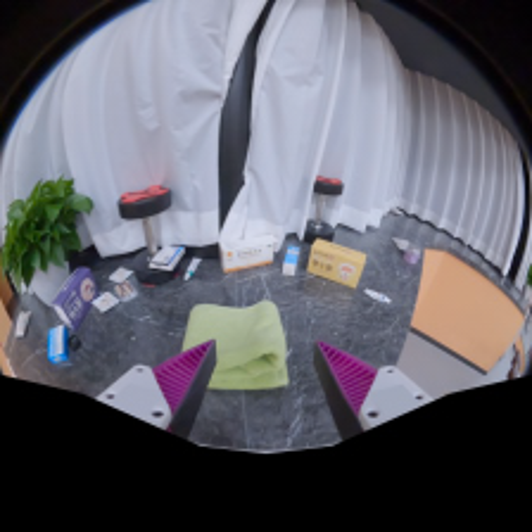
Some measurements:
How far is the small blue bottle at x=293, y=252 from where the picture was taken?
It's 68.5 centimetres away.
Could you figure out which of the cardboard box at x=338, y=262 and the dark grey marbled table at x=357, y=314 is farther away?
Probably the cardboard box.
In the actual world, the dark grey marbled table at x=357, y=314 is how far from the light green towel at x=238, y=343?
That's roughly 33.5 centimetres.
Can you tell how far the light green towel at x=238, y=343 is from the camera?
Close to 36.8 centimetres.
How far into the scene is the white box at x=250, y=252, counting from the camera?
Roughly 64.2 centimetres.
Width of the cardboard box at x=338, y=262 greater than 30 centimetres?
no
